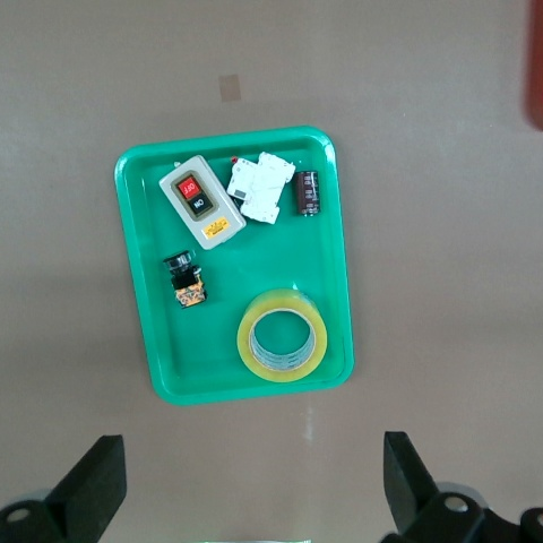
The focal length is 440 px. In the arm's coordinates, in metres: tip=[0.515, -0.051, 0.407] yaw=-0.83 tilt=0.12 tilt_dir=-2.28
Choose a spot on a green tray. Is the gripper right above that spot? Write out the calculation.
Green tray: pixel (292, 253)
Going straight down, the gripper lands at: (271, 257)
Gap right in the image: about 0.027 m
Gap up in the image: about 0.005 m
Image right, in the arm's axes = (cos(yaw), sin(yaw)) = (cos(-0.83), sin(-0.83)) = (0.675, -0.738)
Image up, in the arm's axes = (-sin(yaw), cos(yaw)) = (0.738, 0.675)
Move = gap right * image right + gap up * image up = 0.027 * (0.675, -0.738) + 0.005 * (0.738, 0.675) = (0.022, -0.017) m
Target = tip + move = (0.515, -0.051) + (0.022, -0.017) = (0.537, -0.068) m
Distance to move = sqrt(0.022^2 + (-0.017)^2) = 0.028 m
Lined up (within 0.02 m)? 0.028 >= 0.02, so no
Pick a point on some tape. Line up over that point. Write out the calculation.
Tape: pixel (282, 368)
Going straight down, the gripper lands at: (271, 257)
Gap right in the image: about 0.011 m
Gap up in the image: about -0.133 m
Image right, in the arm's axes = (cos(yaw), sin(yaw)) = (cos(-0.83), sin(-0.83)) = (0.675, -0.738)
Image up, in the arm's axes = (-sin(yaw), cos(yaw)) = (0.738, 0.675)
Move = gap right * image right + gap up * image up = 0.011 * (0.675, -0.738) + (-0.133) * (0.738, 0.675) = (-0.091, -0.098) m
Target = tip + move = (0.515, -0.051) + (-0.091, -0.098) = (0.424, -0.149) m
Distance to move = sqrt((-0.091)^2 + (-0.098)^2) = 0.134 m
Lined up already (within 0.02 m)? 0.134 >= 0.02, so no
